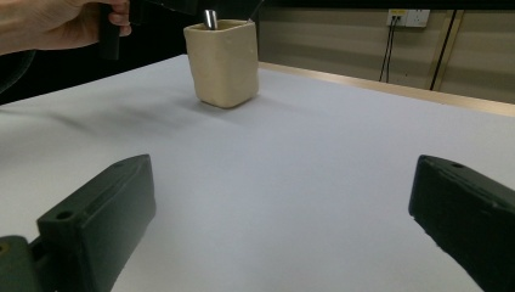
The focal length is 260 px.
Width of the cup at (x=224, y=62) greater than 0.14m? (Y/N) N
